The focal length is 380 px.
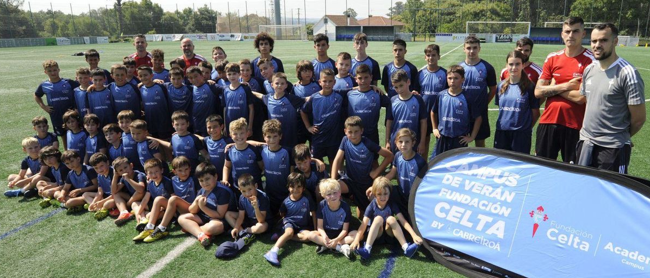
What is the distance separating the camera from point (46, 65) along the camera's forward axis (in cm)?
658

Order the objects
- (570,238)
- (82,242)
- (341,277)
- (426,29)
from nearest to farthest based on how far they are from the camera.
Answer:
1. (570,238)
2. (341,277)
3. (82,242)
4. (426,29)

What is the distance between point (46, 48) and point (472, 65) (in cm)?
4572

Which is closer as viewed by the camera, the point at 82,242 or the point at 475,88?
the point at 82,242

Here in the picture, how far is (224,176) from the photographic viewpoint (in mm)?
4654

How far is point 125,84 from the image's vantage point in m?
6.13

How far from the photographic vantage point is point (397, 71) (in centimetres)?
484

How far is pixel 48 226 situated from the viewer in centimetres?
471

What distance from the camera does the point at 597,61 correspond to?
3472 millimetres

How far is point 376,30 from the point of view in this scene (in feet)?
162

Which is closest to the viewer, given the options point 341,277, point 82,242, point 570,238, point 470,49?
point 570,238

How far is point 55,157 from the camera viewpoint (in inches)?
212

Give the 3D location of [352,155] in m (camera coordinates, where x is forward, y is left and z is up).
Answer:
(4.59, -0.33, -0.20)

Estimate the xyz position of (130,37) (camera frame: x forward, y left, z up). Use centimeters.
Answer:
(5248, 2632, 1382)

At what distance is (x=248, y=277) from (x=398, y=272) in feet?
4.57

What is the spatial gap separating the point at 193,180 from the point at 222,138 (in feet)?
2.22

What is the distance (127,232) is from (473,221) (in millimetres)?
3787

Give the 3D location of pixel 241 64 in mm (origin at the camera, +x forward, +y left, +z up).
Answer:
(5951, 1286, 1155)

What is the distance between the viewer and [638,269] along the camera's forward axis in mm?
2670

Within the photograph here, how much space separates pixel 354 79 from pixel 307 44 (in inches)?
1461

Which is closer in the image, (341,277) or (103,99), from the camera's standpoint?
(341,277)

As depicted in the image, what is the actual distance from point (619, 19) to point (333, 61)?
49491mm

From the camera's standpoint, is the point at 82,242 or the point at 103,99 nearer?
the point at 82,242
